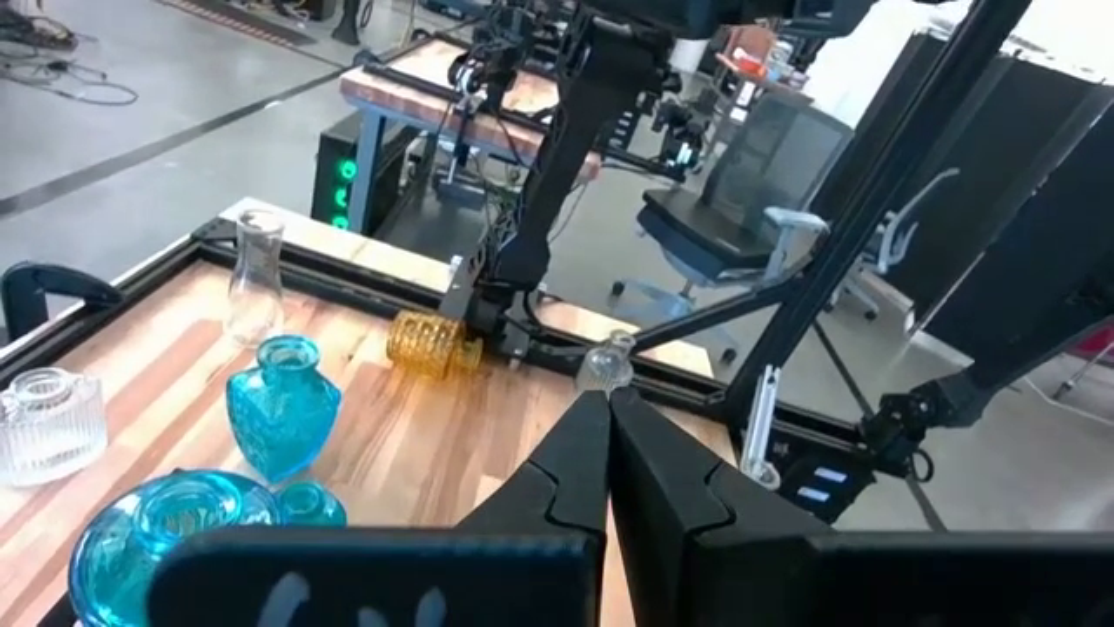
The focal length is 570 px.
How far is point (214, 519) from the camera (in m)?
0.207
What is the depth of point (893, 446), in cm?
78.6
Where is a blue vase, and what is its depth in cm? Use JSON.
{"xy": [284, 399], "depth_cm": 44.8}
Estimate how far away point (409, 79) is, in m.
1.723
